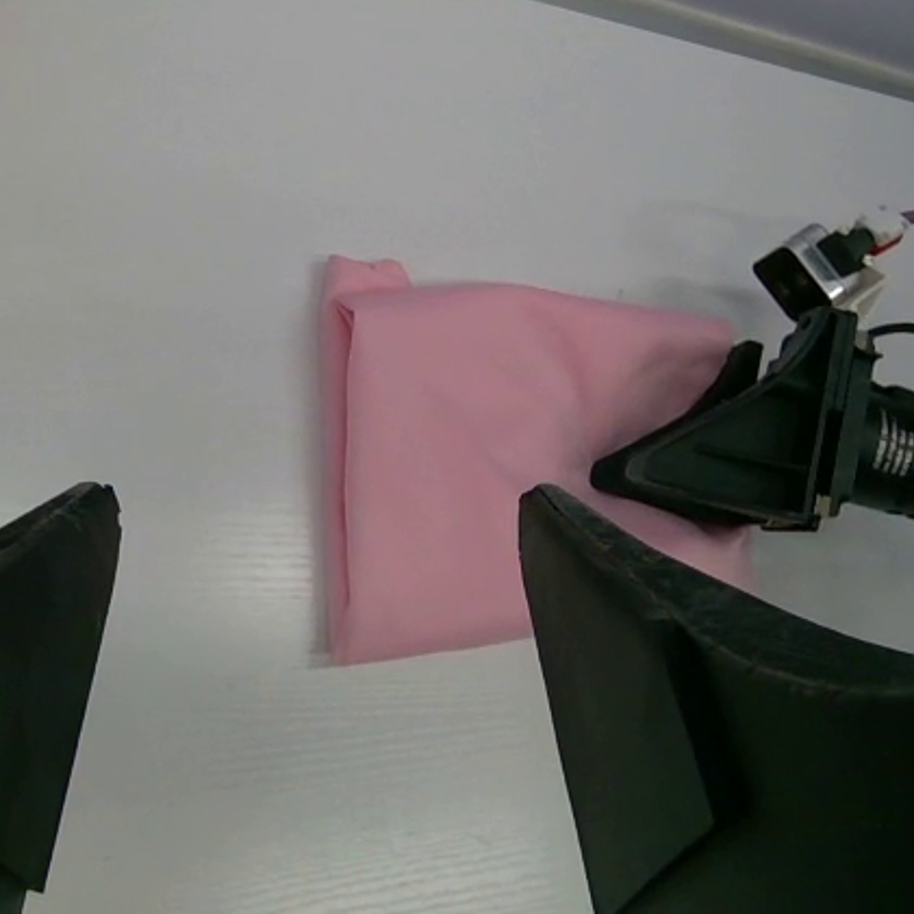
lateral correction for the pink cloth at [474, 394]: right
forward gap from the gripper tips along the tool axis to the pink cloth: 18.0 centimeters
